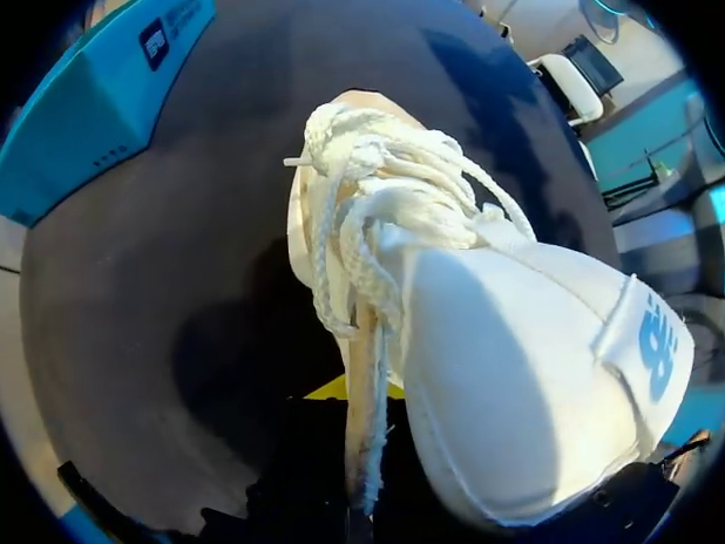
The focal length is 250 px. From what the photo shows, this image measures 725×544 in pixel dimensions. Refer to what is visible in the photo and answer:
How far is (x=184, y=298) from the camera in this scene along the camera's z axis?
0.138 meters

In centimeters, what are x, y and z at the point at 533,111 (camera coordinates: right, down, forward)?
(26.4, -25.1, 25.6)

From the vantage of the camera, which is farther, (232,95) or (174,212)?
(232,95)

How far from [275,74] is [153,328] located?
254 mm

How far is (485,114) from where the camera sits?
22.2 centimetres

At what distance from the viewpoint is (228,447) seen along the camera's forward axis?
0.411 feet

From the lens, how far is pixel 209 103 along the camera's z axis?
6.39 inches

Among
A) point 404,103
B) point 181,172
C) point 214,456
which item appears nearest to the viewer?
point 214,456

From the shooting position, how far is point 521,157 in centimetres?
22.2

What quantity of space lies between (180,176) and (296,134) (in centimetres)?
10.2

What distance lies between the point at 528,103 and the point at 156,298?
51.7cm

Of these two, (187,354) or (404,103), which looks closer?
(187,354)

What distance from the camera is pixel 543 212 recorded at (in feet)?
0.703

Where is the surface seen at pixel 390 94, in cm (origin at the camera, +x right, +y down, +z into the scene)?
(2.7, -17.5, 19.8)

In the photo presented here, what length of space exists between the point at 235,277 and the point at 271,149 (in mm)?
101

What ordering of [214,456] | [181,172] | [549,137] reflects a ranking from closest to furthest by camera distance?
[214,456] < [181,172] < [549,137]

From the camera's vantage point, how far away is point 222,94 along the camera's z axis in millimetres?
166

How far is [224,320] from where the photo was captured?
0.142 metres

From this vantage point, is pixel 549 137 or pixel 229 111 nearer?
pixel 229 111

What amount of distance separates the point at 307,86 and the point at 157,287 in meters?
0.216

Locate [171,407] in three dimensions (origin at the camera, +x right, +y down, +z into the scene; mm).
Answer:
(-140, 98, 121)

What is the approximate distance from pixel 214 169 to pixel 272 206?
0.063m

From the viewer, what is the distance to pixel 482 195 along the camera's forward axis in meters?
0.197
